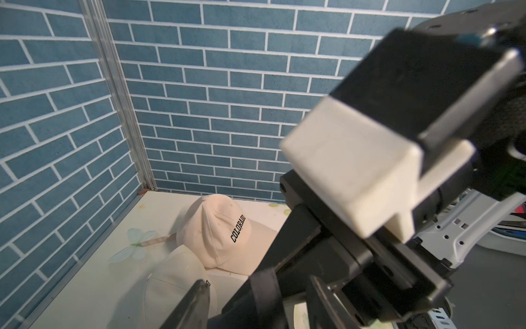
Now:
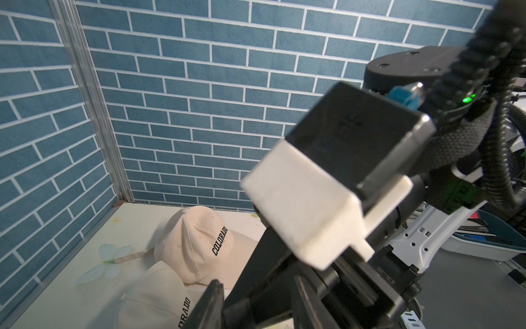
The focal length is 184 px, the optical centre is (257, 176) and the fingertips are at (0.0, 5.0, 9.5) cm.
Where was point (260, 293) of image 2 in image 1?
[284, 273]
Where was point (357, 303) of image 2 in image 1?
[391, 286]
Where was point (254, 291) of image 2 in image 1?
[278, 270]
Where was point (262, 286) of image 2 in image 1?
[285, 266]
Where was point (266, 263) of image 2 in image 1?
[294, 241]
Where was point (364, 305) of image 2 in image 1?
[400, 287]
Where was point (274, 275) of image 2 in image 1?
[301, 253]
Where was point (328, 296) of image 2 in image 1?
[358, 277]
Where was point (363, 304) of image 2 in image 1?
[399, 287]
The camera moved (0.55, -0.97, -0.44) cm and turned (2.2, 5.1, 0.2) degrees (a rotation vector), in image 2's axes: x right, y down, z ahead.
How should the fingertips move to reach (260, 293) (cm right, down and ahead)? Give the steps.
Same point in image 1: (284, 273)
Lens distortion: small, but non-square pixels can throw off triangulation
Depth ≈ 10.5 cm
Right of the camera ≈ 0.2 cm
Down from the camera ≈ 6.2 cm
From the fingertips = (right, down, depth) - fingertips = (0.2, 6.2, 10.5) - (0.0, 5.0, 9.5) = (0.2, 1.2, 1.0) cm
If I closed now, would that point be between the fingertips? maybe
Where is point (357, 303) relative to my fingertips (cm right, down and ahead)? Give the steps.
Same point in image 1: (391, 286)
Lens distortion: small
With the camera's turn undone = (391, 286) rotated by (-2.2, -5.1, -0.2) degrees = (370, 289)
Parallax in y = 289 - 303 = -14 px
Pixels from centre = 289 - 176 = 113 px
Depth = (focal length × move down - pixels from centre × move ahead) / parallax = (184 × (-0.97) - 113 × (-0.44)) / (-14) = (-178.48 - (-49.72)) / (-14) = -128.76 / (-14) = 9.2 cm
Right of the camera ≈ 5.0 cm
Down from the camera ≈ 5.9 cm
From the fingertips = (right, down, depth) - fingertips = (5.0, 5.9, 9.2) - (0.0, 5.0, 9.5) = (5.0, 0.9, -0.3) cm
If I closed now, would that point be between the fingertips? no
